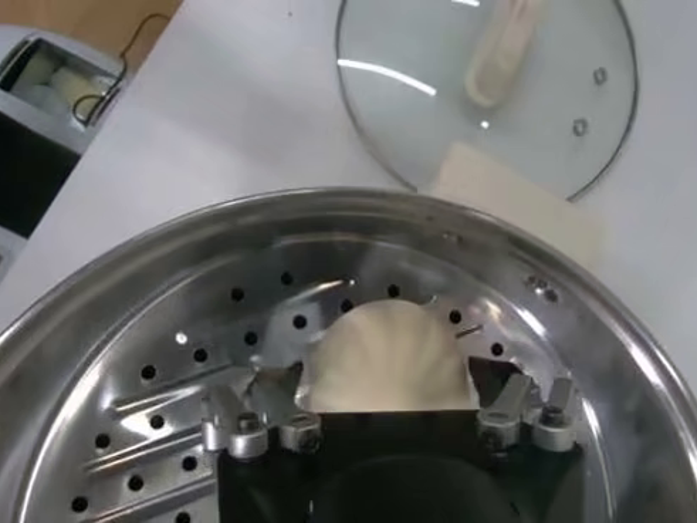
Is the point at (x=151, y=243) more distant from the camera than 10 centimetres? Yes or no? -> yes
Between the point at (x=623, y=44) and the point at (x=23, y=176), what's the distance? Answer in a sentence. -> The real-world distance between the point at (x=623, y=44) and the point at (x=23, y=176) is approximately 88.7 centimetres.
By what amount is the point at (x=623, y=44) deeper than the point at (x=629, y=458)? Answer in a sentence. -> The depth of the point at (x=623, y=44) minus the depth of the point at (x=629, y=458) comes out to 24.0 centimetres.
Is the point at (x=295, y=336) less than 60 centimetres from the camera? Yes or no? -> yes
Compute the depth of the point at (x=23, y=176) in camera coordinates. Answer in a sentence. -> The point at (x=23, y=176) sits 80.3 centimetres from the camera.
